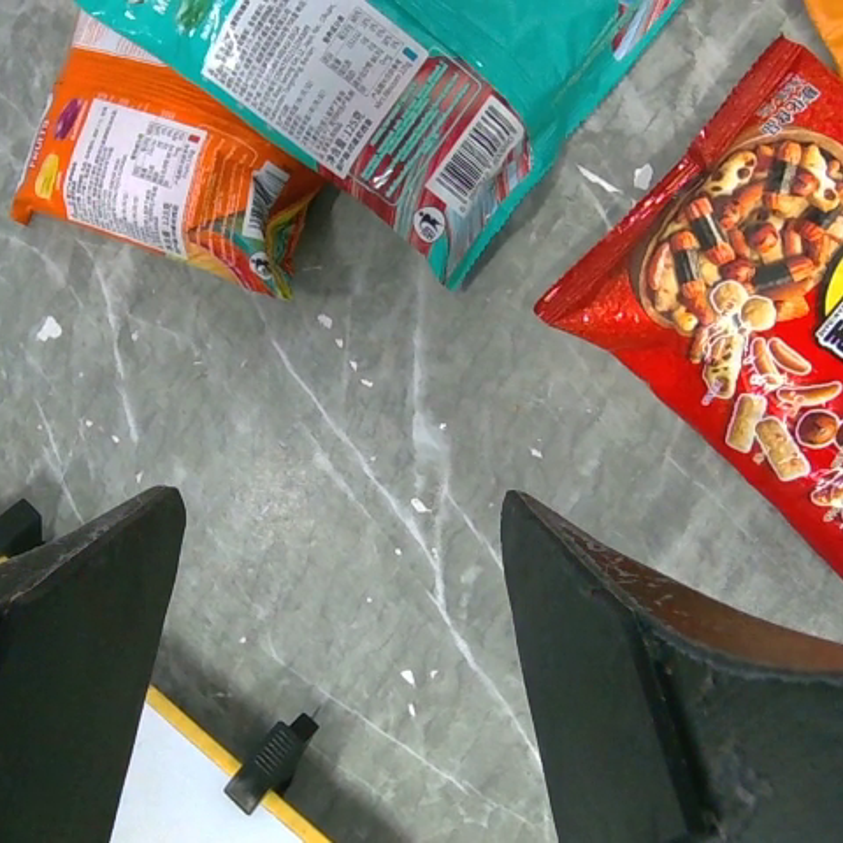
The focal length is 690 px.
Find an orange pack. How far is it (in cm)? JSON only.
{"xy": [141, 158], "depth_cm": 25.3}
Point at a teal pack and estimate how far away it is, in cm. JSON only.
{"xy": [432, 106], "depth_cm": 22.4}
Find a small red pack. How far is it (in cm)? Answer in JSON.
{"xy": [761, 288], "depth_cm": 20.3}
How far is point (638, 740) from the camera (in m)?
0.076
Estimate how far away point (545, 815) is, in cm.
25.3
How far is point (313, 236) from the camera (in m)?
0.279
